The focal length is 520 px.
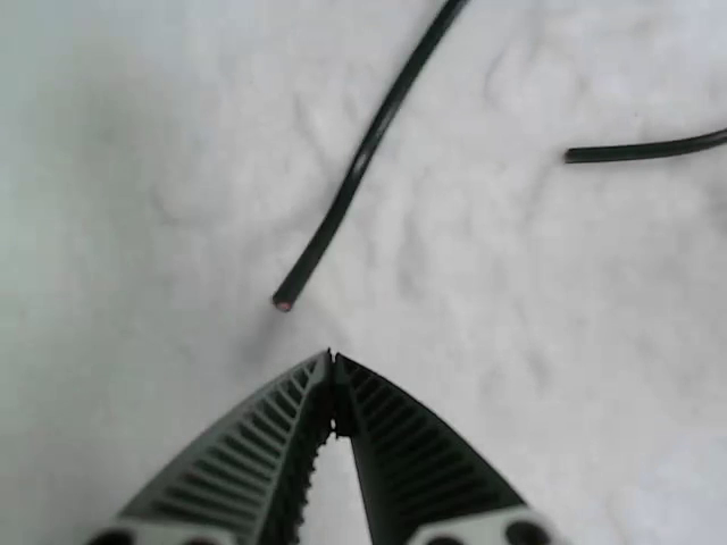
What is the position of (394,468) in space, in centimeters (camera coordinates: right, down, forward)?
(0.7, 3.5, 9.1)

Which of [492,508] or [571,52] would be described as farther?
[571,52]

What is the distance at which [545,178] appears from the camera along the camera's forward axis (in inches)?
5.31

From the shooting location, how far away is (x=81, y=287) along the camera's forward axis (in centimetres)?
15.9

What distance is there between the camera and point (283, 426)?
10.3cm

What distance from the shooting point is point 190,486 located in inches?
3.32

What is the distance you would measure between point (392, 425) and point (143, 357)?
0.294ft

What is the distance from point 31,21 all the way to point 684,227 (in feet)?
0.643

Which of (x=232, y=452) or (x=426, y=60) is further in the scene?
(x=426, y=60)

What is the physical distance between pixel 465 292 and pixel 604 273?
0.035 metres

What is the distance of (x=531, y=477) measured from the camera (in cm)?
14.0

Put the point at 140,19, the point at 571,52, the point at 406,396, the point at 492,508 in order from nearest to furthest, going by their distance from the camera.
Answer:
the point at 492,508 < the point at 406,396 < the point at 571,52 < the point at 140,19

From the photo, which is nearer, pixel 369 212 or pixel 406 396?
pixel 406 396

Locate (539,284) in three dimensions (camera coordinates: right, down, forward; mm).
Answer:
(49, 5, 136)

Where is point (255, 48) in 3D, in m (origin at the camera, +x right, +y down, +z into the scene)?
(-0.028, -0.062, 0.146)

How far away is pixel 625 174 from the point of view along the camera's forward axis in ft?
0.432

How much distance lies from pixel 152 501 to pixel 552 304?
104 millimetres

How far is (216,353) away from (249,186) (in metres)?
0.050

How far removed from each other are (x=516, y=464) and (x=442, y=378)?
0.099 feet

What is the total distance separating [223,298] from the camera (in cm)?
15.1

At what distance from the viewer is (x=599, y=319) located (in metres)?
0.135

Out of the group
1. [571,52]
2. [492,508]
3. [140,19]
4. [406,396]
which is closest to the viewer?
[492,508]

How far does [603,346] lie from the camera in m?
0.135
